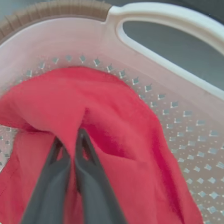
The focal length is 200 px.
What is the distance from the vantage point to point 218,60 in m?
0.357

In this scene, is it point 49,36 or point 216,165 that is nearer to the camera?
point 49,36

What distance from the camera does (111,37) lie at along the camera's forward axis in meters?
0.151

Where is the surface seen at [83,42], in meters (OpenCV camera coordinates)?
(-0.023, -0.056, 0.161)

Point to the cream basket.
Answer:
(184, 32)

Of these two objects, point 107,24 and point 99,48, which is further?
point 99,48

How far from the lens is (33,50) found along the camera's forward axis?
6.06 inches

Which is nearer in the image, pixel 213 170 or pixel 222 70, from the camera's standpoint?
pixel 213 170

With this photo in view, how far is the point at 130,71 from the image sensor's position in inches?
6.75

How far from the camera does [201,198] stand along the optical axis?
0.203 meters

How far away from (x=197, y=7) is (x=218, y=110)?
0.201 m

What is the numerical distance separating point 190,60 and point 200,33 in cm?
25.0

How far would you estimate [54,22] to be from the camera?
0.136 metres

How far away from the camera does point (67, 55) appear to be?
0.561 feet

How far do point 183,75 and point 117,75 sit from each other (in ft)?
0.175

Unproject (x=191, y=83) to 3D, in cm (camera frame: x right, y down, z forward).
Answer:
(5.5, -2.0, 15.4)

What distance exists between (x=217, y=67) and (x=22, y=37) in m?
0.320

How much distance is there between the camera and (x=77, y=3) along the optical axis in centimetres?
12.7
